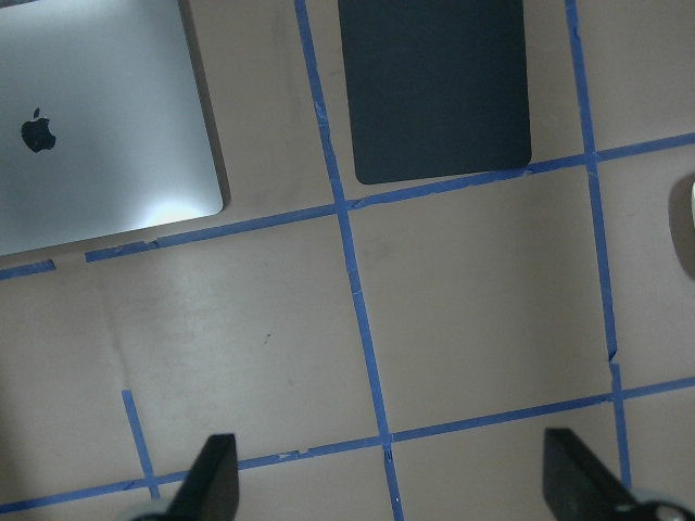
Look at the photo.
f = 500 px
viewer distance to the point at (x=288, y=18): 17.6 inches
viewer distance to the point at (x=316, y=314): 19.3 inches
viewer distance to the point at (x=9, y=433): 20.0 inches
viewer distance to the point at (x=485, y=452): 20.4 inches
